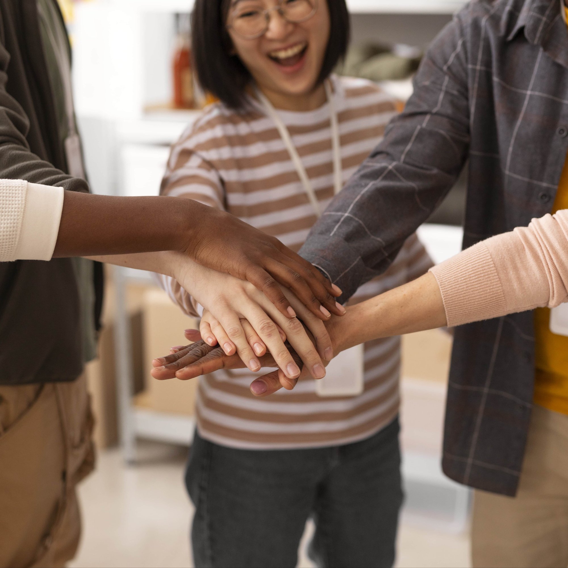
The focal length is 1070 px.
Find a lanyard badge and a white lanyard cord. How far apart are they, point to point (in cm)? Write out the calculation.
Lanyard badge: pixel (350, 357), depth ≈ 162.6 cm
White lanyard cord: pixel (295, 153), depth ≈ 161.8 cm
Gap across the image ≈ 32.2 cm
Depth gap = 162.6 - 161.8 = 0.8 cm
Distance = √(gap across the image² + depth gap²) = √(32.2² + 0.8²) = 32.2 cm
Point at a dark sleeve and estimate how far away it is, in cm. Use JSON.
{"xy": [400, 173], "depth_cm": 150.0}
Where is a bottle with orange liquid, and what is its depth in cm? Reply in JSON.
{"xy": [183, 65], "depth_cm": 269.3}
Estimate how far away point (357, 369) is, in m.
1.633
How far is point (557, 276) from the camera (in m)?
1.325
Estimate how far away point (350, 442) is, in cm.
164.9
